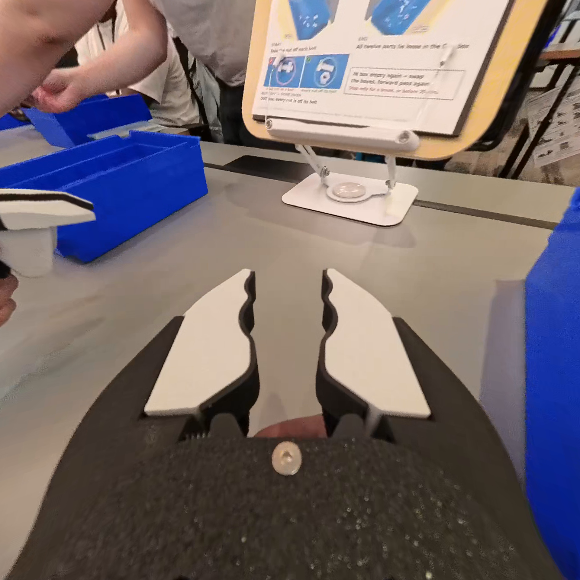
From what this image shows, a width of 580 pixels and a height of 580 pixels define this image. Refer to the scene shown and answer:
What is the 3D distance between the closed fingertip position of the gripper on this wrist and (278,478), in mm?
107

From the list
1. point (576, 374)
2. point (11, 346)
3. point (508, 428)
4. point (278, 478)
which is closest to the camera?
point (278, 478)

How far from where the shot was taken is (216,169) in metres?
0.625

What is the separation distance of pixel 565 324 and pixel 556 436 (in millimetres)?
77

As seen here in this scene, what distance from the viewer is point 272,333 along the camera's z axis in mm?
257

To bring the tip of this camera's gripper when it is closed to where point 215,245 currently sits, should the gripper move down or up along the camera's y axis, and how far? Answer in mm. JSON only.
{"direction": "up", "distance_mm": 60}

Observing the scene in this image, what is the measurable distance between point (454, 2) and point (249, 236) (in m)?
0.344

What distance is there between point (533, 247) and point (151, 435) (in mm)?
460

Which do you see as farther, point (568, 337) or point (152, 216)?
point (152, 216)

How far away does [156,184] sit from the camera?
0.412m

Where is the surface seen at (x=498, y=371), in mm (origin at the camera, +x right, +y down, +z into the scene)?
(183, 71, 213)

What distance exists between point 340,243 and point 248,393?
0.322m

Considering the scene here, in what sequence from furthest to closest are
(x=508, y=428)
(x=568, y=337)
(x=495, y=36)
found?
(x=495, y=36)
(x=508, y=428)
(x=568, y=337)

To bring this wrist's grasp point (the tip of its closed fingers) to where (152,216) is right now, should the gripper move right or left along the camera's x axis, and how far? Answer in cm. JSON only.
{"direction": "left", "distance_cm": 24.2}

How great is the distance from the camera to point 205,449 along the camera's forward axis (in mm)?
50

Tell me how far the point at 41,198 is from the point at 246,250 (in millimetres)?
218

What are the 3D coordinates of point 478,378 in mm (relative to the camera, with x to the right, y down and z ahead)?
(163, 77, 210)

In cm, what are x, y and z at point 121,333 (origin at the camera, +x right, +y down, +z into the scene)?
(-18.7, 4.9, 27.0)

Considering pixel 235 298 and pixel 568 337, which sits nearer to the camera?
pixel 235 298

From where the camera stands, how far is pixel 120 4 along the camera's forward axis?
36.37 inches

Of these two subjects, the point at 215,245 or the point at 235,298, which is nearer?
the point at 235,298

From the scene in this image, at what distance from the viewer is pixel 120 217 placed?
38.2 cm

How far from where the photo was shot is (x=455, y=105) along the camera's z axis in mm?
261

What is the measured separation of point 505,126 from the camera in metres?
1.324

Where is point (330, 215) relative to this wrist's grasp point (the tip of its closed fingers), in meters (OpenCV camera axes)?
(0.071, -0.120, 0.280)

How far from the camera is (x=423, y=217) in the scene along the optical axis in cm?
39.8

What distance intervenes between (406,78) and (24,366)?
51.5 cm
